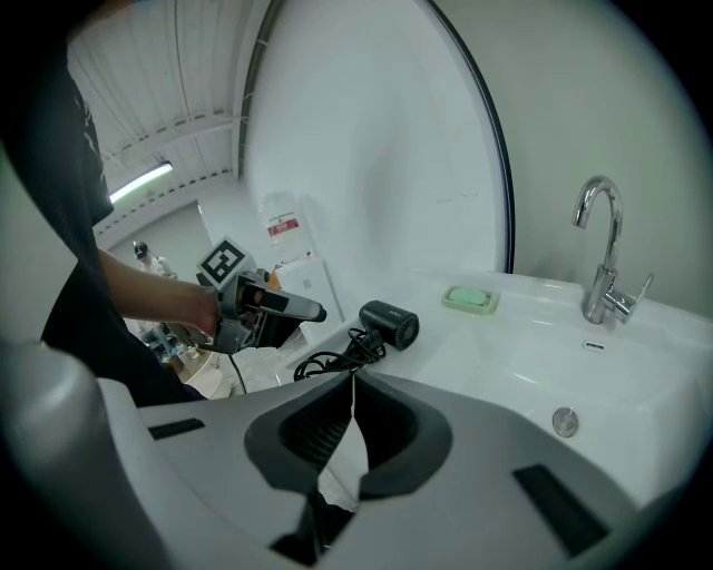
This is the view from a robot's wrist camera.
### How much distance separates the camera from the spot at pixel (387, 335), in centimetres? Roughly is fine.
It's 31 cm away.

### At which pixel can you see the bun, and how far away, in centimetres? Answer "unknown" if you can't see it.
unknown

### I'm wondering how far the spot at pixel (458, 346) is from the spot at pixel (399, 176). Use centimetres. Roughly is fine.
Somewhere around 48 cm.

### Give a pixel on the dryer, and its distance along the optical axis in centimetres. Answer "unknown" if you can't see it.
(390, 324), 30 cm

